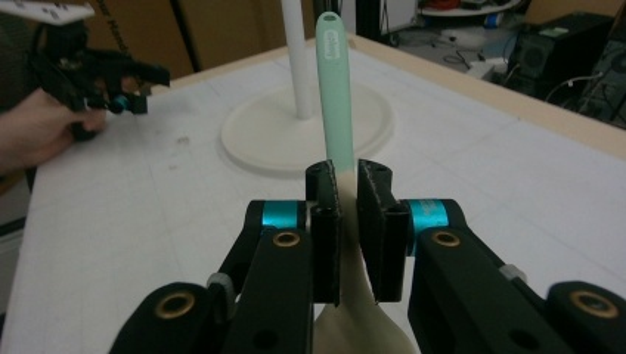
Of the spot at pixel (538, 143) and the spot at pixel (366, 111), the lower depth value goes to the spot at pixel (538, 143).
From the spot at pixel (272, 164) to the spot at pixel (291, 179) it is 1.0 inches.
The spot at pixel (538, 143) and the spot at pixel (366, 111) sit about 7.1 inches from each other.
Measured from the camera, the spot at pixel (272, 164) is 12.7 inches away.
